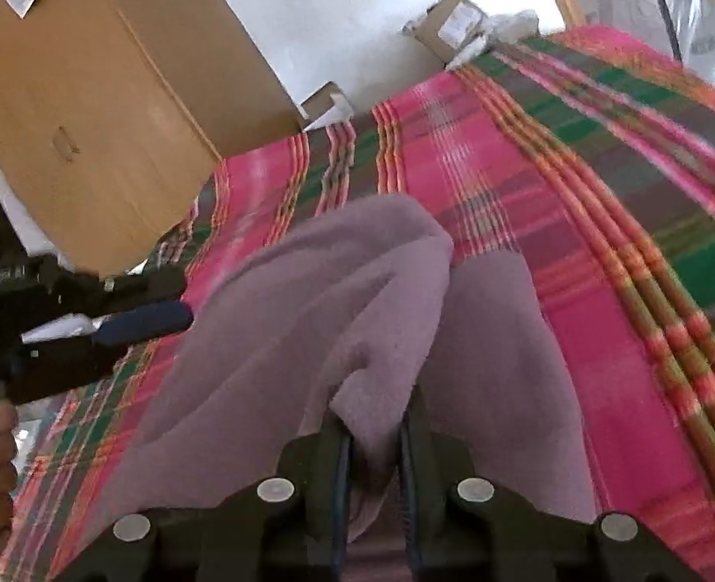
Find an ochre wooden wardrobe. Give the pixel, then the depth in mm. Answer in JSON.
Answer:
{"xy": [75, 75], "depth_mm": 989}

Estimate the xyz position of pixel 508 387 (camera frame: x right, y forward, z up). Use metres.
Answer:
(0.056, 0.165, -0.036)

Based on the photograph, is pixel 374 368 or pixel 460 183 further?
pixel 460 183

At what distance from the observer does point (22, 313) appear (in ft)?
0.559

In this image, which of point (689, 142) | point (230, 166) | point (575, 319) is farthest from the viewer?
point (230, 166)

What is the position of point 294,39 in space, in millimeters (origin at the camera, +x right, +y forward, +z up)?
(-219, 1400, 838)

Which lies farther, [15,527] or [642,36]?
[642,36]

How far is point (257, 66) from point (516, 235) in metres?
1.404

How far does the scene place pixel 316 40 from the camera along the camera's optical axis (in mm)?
1390

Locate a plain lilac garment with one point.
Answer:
(304,320)

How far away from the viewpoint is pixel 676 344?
15.0 centimetres

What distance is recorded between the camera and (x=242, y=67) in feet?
4.301

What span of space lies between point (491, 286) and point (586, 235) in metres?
0.073

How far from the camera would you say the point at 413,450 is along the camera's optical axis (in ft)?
0.296

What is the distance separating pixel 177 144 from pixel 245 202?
574 mm

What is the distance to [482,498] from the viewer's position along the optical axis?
74 mm

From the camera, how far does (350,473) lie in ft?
0.305

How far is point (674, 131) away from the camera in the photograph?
243mm

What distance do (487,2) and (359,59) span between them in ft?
1.517
